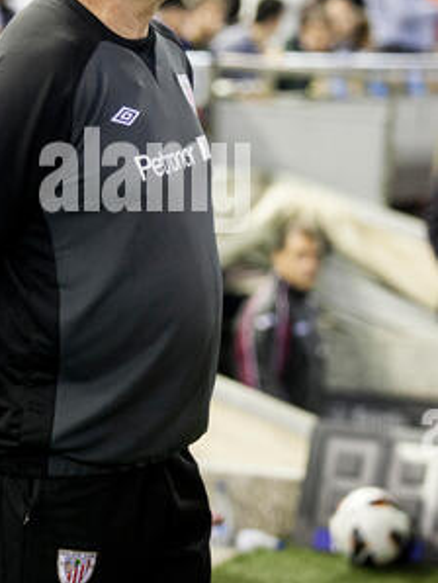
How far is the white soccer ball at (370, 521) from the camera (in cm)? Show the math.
Endpoints: (328, 526), (411, 526)
Real span ≈ 28.5 cm
Span in pixels = 411 - 328 = 83 px
Focal length ≈ 1550 px
Depth = focal length * real span / span in pixels = 1550 * 28.5 / 83 = 532.2 cm
